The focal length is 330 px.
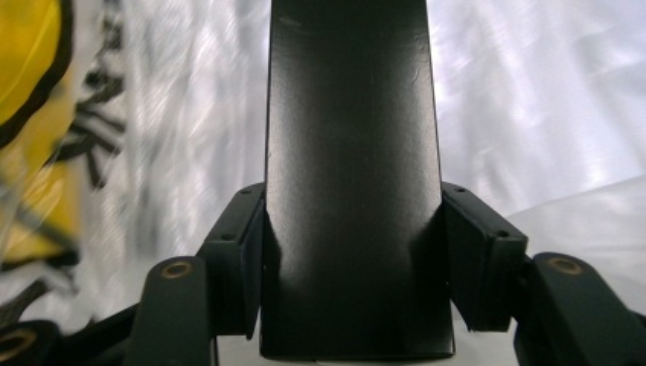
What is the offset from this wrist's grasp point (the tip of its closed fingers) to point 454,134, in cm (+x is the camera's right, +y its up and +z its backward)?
(5.7, 3.0, -5.2)

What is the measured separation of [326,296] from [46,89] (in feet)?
0.415

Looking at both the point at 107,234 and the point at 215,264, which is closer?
the point at 215,264

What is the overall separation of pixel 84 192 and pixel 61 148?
0.017 meters

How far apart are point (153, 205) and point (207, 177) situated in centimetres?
2.4

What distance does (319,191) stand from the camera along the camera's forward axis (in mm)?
89

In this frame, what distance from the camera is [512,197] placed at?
0.167 m

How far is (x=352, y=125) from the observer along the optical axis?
0.094 m

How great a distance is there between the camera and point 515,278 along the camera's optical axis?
69 millimetres

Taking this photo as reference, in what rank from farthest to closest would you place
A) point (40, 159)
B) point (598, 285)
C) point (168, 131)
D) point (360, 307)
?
point (168, 131) > point (40, 159) > point (360, 307) > point (598, 285)

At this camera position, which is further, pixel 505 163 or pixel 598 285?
pixel 505 163

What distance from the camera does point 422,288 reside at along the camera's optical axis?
83 millimetres

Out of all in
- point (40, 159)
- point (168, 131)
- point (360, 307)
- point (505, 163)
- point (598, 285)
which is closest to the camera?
point (598, 285)

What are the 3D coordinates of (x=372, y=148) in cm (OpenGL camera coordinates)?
(1.4, 0.9, -9.2)

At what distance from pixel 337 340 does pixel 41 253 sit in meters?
0.099

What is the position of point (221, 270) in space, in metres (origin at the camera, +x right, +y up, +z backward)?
(-0.021, -0.018, -0.069)

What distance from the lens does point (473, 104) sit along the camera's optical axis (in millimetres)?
165

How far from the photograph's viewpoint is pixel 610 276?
0.552 feet

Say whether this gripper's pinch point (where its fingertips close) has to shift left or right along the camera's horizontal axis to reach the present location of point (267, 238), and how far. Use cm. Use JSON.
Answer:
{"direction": "left", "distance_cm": 2.3}

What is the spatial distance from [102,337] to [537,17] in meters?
0.215

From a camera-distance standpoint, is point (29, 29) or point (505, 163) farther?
point (505, 163)

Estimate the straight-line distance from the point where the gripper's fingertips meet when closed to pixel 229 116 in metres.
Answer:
0.069

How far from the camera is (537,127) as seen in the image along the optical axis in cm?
17.0

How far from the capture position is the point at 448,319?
81 mm

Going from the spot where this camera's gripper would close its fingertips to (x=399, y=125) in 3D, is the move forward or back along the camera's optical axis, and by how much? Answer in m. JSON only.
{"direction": "back", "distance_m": 0.019}

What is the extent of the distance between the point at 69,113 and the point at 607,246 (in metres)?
0.254

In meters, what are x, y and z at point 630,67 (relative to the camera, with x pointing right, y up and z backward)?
(0.164, 0.061, -0.176)
